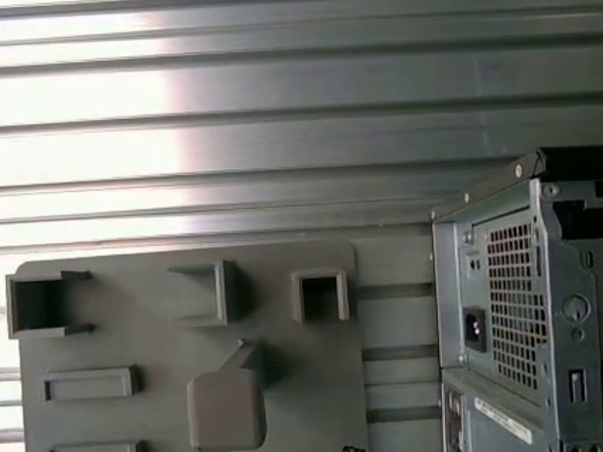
What distance is there between the spot at 454,420 and the spot at 161,321? (Unit: metres)
Answer: 0.190 m
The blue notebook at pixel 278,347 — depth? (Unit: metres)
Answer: I can't answer that: there isn't a blue notebook in the photo.
